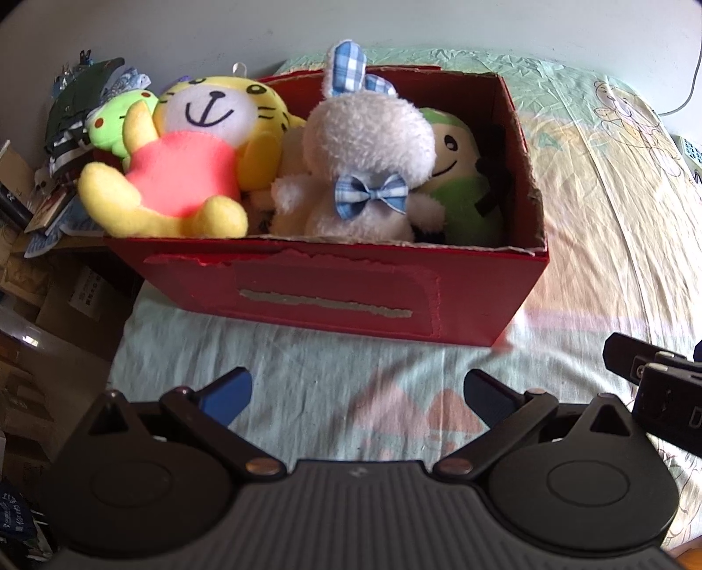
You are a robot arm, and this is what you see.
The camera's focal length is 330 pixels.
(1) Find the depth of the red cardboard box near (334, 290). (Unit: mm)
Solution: 197
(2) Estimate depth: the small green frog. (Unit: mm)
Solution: 344
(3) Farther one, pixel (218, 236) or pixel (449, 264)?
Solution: pixel (218, 236)
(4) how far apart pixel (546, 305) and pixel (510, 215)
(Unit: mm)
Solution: 103
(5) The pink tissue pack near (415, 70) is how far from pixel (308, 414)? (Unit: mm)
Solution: Not in view
